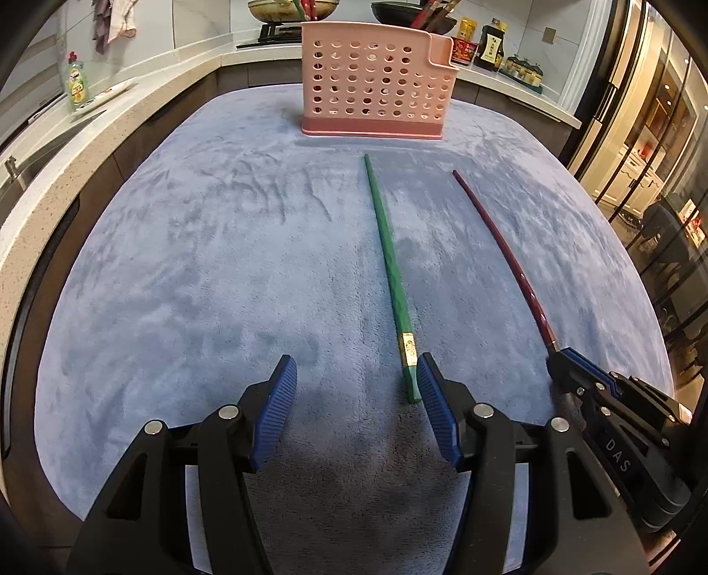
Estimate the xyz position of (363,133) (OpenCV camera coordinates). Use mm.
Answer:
(10, -184, 291)

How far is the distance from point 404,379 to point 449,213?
0.497 ft

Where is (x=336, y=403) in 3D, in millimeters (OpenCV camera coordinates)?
(-10, 61, 132)

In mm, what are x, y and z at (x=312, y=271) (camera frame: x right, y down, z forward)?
(-28, -10, 177)

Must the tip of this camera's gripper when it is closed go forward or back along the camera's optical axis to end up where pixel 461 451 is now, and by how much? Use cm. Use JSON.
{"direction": "back", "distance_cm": 6.7}

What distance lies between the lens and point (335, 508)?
100 millimetres

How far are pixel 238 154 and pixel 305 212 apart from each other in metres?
0.133

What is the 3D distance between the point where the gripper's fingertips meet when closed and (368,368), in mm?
19

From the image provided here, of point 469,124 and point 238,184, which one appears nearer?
point 238,184

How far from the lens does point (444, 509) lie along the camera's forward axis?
0.101m

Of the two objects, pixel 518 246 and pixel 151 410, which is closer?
pixel 151 410

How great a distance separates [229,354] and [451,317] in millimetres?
137

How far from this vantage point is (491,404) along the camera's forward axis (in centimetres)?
13.5

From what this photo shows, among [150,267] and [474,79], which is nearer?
[150,267]

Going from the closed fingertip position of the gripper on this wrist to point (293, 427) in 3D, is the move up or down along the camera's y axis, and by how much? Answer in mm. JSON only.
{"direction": "down", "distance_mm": 37}

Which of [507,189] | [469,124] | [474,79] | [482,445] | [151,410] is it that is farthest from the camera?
[474,79]

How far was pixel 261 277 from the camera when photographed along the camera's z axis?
0.171m

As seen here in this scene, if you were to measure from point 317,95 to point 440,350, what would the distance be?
286 mm

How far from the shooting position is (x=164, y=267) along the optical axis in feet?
0.548

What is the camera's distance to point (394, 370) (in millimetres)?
145

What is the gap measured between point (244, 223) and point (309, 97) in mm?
178

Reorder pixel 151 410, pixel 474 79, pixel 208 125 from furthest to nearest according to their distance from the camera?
1. pixel 474 79
2. pixel 208 125
3. pixel 151 410

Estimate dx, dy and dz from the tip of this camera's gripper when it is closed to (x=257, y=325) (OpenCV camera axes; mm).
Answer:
(-57, -12, 21)

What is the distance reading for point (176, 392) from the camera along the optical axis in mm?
123

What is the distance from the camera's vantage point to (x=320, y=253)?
18.6 cm

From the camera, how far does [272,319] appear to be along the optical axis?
0.510 feet

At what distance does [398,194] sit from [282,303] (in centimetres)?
14.2
